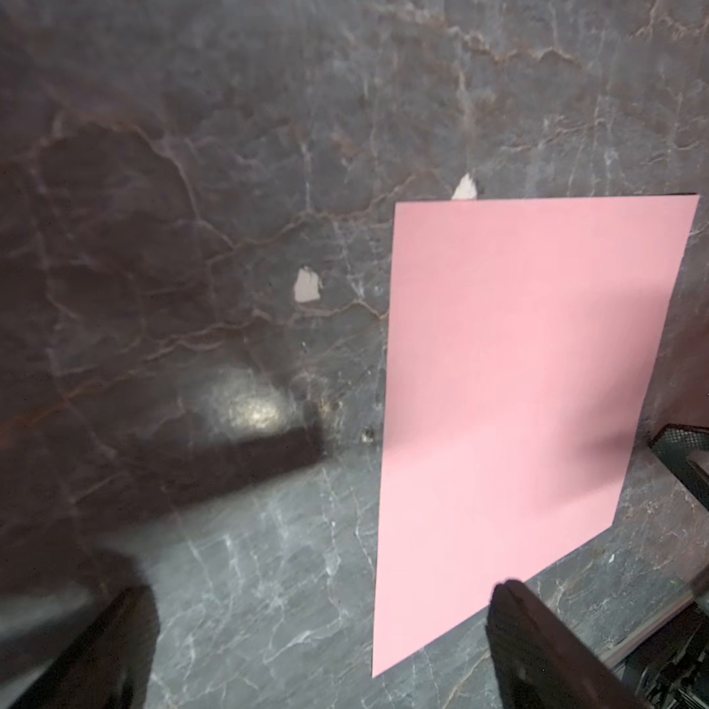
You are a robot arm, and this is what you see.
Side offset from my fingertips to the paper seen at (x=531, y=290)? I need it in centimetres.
Right: 6.4 cm
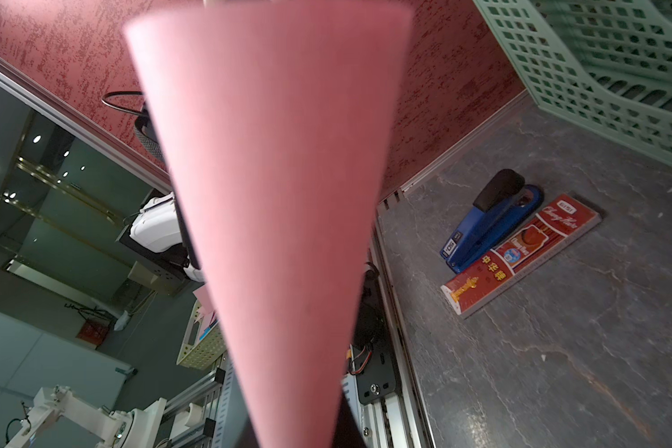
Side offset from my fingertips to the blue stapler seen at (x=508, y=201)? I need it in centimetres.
Right: 28.9 cm
